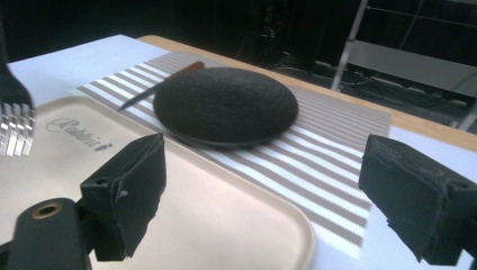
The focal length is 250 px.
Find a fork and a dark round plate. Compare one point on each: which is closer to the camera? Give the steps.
Fork: pixel (17, 113), depth ≈ 20.5 cm
Dark round plate: pixel (224, 106), depth ≈ 37.0 cm
Comparison: 20.5 < 37.0
Closer: fork
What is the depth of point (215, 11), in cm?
155.6
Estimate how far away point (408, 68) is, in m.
1.432
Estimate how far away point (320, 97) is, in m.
0.437
